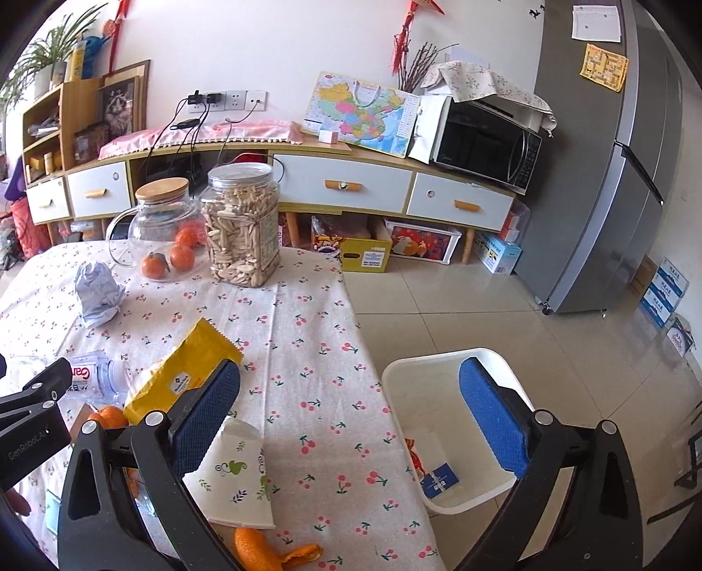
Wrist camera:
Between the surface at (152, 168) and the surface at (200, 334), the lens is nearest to the surface at (200, 334).
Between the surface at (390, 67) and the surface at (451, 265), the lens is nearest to the surface at (390, 67).
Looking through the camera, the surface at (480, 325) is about 34.2 inches away.
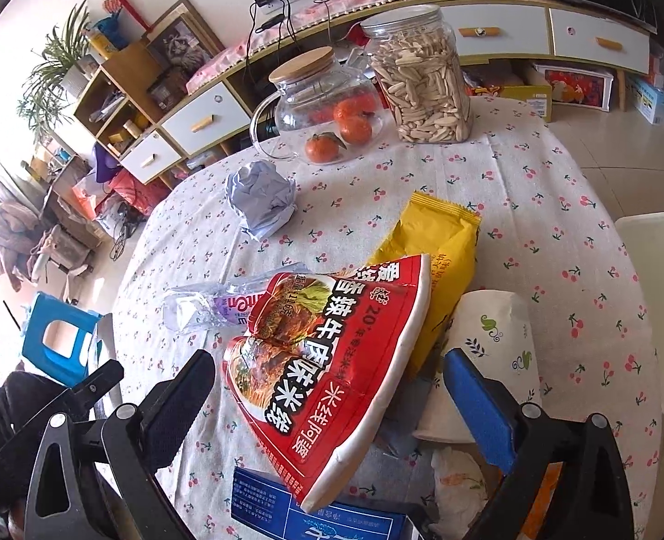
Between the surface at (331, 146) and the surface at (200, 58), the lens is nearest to the surface at (331, 146).
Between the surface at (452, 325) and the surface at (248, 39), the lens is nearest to the surface at (452, 325).
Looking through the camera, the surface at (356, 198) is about 11.3 inches away.
